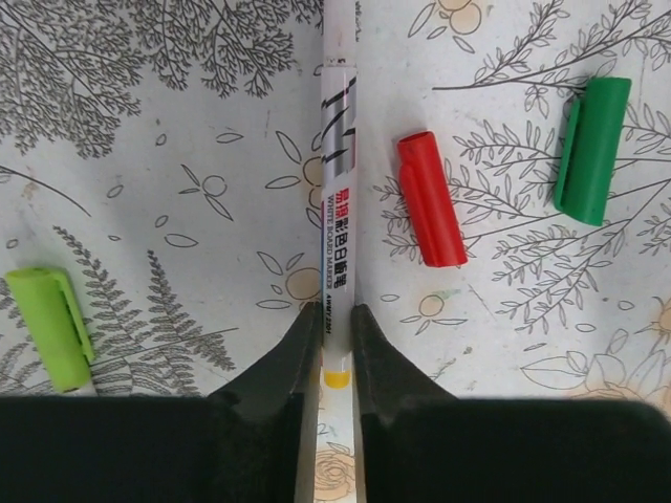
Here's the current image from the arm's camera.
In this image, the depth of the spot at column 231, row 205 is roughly 13.8 cm.
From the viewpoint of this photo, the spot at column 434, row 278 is 14.9 cm away.
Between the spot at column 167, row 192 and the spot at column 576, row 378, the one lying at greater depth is the spot at column 576, row 378.
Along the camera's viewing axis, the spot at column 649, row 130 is 13.5 cm out.
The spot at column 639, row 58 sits 12.8 cm from the camera.
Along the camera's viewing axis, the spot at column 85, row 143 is 13.0 cm out.
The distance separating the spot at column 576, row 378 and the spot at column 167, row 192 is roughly 15.7 cm.
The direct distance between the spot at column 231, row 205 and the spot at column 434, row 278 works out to 6.9 cm.
